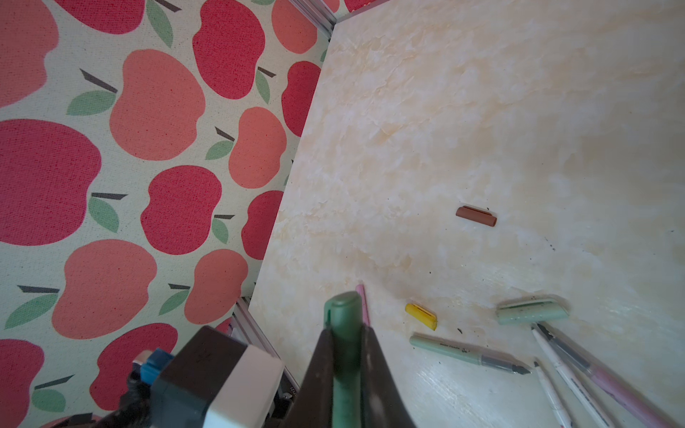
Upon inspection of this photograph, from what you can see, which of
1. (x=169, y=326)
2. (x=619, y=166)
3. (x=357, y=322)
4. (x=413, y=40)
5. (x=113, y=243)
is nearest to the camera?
(x=357, y=322)

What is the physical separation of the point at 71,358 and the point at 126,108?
44.7 cm

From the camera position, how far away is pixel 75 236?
41.6cm

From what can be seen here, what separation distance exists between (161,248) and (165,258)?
24 mm

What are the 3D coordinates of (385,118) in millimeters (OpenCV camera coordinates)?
(69, -140, 421)

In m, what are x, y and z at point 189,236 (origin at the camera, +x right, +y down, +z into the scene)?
(-0.349, 0.070, 0.535)

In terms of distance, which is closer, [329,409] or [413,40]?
[329,409]

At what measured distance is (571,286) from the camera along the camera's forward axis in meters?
0.22

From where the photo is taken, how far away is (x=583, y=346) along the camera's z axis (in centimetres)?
20.9

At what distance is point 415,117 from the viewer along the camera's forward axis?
37.8 centimetres

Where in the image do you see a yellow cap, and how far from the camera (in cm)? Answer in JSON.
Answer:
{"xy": [420, 315], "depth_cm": 30.0}

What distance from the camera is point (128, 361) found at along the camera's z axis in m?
0.51

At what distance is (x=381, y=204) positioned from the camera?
38.8 cm

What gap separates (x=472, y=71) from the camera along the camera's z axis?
1.080ft

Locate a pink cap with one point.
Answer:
(361, 292)

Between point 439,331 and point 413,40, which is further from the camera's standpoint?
point 413,40

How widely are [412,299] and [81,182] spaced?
0.57m

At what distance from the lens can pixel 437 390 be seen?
0.28m

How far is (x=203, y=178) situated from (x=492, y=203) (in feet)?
1.80

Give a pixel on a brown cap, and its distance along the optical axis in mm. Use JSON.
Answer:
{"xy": [476, 215], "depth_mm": 281}
